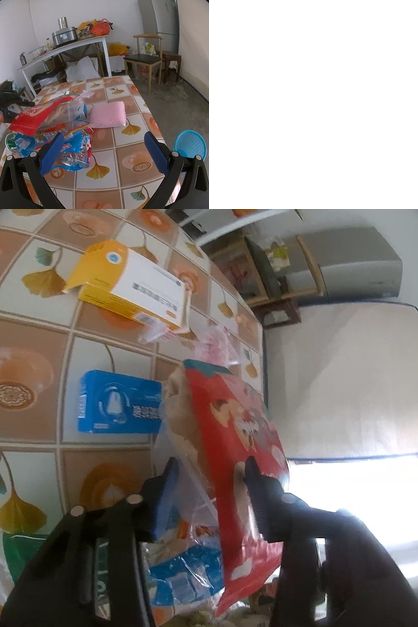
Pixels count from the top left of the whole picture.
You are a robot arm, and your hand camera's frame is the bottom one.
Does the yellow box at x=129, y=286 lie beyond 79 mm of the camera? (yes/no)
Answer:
yes
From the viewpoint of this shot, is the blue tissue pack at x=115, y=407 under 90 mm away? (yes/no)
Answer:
no
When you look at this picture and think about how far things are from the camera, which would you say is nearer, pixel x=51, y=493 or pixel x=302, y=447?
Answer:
pixel x=51, y=493
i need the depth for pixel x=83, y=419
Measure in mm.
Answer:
118 mm
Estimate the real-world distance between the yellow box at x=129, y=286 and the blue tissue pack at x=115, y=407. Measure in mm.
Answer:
109 mm
